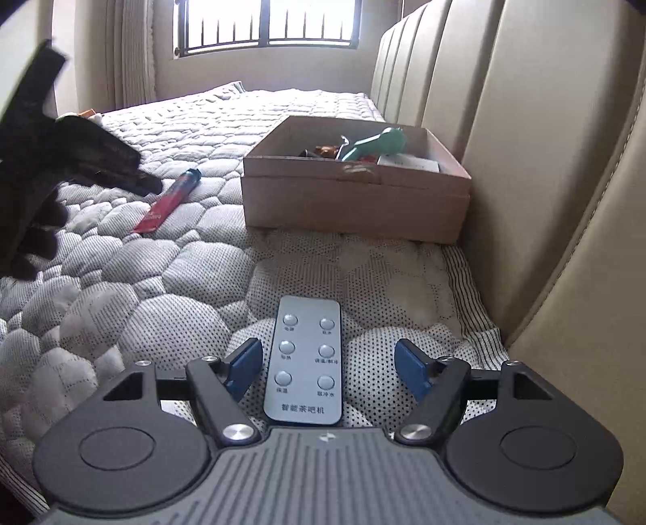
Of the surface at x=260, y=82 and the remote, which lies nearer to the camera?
the remote
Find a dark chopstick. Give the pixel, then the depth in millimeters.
no dark chopstick in this image
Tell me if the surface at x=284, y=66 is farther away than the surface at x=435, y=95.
yes
